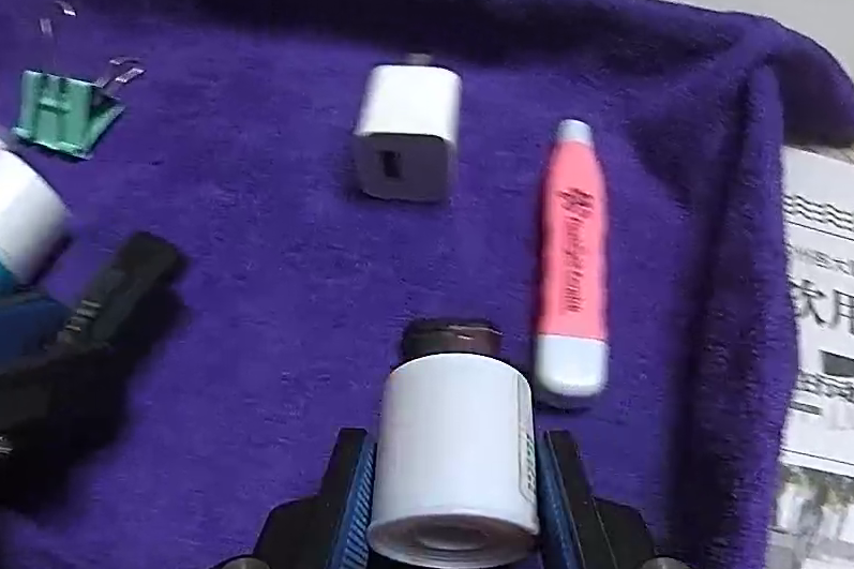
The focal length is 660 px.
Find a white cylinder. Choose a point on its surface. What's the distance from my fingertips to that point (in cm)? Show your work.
Where the fingertips would meet: at (458, 465), depth ≈ 12.9 cm
White cylinder: at (455, 448), depth ≈ 10.4 cm
Ahead = object depth - fingertip depth = 10.4 - 12.9 = -2.5 cm
Right of the fingertips ≈ -0.1 cm
Down from the fingertips ≈ -1.0 cm
Total distance = √(ahead² + right² + down²) = √((-2.5)² + (-0.1)² + (-1.0)²) = 2.7 cm
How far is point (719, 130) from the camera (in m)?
0.176
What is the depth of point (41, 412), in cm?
11.2
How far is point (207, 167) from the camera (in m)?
0.197
